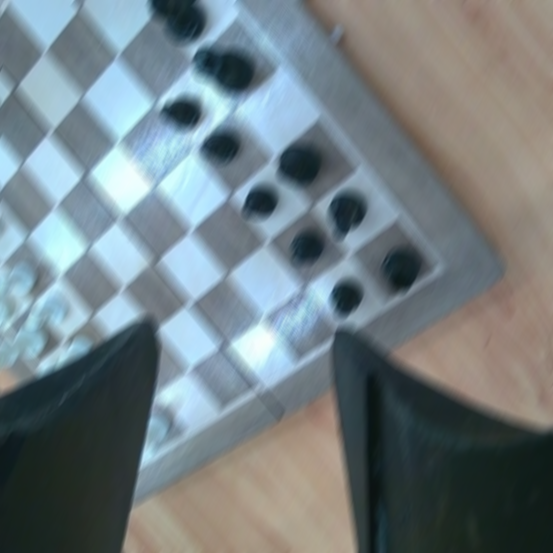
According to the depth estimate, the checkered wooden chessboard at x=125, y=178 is 27.0 cm from the camera.
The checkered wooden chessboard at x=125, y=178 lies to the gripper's left.
